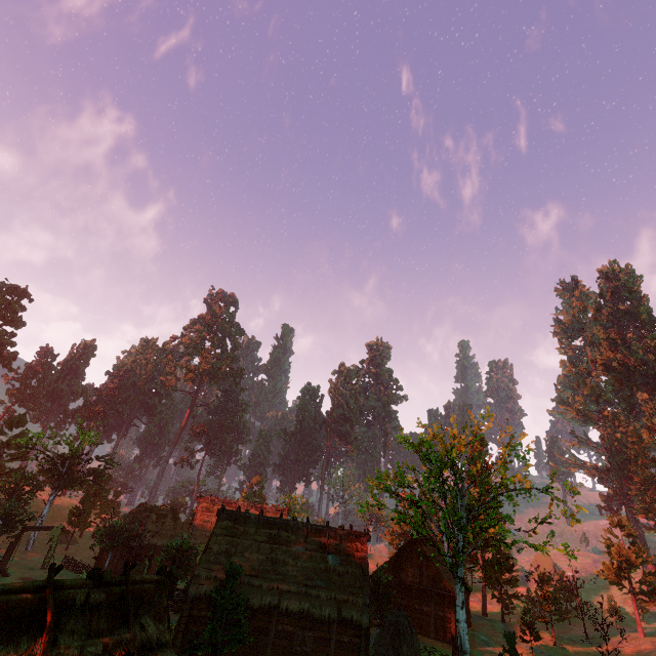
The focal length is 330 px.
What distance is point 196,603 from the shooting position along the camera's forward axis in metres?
21.8

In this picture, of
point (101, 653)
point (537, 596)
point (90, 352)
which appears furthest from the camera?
point (90, 352)

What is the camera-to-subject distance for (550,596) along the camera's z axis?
3525 cm

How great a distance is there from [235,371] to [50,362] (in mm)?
35808

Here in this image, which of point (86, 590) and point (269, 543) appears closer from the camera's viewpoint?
point (86, 590)

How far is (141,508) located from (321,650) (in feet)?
86.9

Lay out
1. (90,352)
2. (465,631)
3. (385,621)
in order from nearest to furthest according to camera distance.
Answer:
(465,631), (385,621), (90,352)

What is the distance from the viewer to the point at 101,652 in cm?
814

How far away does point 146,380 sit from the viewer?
78.1 m

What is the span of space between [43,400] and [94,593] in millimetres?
75438

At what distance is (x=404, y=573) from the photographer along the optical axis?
1334 inches

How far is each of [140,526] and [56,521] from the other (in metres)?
32.7

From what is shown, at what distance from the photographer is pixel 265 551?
24.8m

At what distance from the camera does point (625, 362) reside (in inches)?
2530

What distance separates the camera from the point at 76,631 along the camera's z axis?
8188 millimetres

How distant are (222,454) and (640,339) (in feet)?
304

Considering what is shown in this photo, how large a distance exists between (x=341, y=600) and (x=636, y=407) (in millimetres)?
77073

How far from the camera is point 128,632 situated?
881 cm

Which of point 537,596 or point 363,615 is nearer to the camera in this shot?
point 363,615

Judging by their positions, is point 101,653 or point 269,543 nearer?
point 101,653

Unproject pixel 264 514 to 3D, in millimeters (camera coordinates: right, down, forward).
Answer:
(-8715, 25718, 45344)

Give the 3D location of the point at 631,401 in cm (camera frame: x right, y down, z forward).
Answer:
(6347, 1531, 6850)

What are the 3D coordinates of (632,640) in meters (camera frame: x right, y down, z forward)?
(32.19, 32.95, 34.62)
